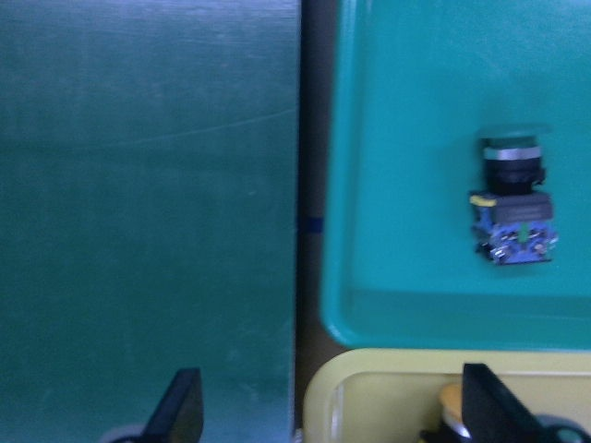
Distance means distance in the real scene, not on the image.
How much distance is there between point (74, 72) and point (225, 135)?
6.9cm

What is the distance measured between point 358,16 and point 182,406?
0.214 meters

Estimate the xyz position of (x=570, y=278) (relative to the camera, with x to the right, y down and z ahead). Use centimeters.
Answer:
(17.3, 3.6, 27.2)

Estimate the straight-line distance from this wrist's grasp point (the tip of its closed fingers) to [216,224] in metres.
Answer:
0.081

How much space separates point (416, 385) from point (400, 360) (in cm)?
4.4

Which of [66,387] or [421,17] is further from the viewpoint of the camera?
[421,17]

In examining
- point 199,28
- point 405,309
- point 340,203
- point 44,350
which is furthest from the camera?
point 405,309

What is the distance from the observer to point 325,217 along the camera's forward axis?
0.240m

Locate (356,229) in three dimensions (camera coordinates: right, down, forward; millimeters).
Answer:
(36, 5, 263)

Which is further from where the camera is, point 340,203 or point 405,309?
point 405,309

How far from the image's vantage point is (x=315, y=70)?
24.8 cm

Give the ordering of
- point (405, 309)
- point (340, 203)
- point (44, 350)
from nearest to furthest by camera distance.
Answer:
point (44, 350) → point (340, 203) → point (405, 309)

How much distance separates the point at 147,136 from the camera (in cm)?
18.6

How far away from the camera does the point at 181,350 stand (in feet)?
0.663

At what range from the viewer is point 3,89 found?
182 mm

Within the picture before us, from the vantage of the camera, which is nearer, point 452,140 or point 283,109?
point 283,109

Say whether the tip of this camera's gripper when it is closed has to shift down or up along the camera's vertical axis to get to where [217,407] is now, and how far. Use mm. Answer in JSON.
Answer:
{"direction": "down", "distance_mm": 32}

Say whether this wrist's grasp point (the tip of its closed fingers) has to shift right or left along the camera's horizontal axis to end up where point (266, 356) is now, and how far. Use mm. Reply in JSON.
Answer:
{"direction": "left", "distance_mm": 26}

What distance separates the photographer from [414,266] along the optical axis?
0.881 ft

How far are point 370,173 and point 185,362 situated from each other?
147 millimetres

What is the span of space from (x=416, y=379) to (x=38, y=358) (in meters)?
0.218

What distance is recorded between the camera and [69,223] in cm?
19.2

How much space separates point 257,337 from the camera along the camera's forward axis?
20.1 cm

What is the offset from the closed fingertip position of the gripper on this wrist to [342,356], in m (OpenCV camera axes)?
(0.014, 0.020, 0.087)

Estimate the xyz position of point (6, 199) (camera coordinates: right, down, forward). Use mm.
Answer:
(-129, -10, 190)

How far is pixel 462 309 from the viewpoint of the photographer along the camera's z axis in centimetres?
27.3

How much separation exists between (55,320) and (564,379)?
1.003 feet
